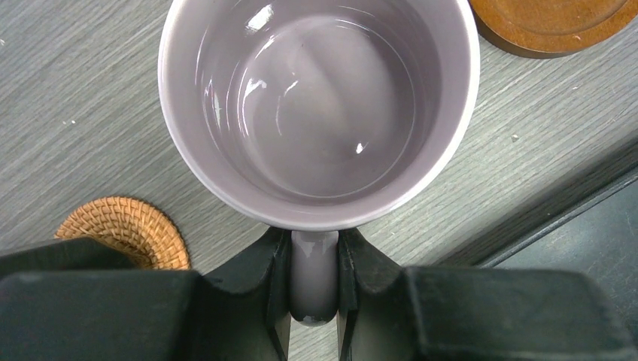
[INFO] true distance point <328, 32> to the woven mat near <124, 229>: 182 mm.
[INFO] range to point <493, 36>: 189 mm.
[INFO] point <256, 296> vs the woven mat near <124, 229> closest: Point <256, 296>.
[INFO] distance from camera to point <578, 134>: 197 mm.
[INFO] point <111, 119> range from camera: 216 mm.
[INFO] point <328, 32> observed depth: 125 mm.
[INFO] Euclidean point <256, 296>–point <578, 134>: 221 mm.
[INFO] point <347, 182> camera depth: 125 mm.
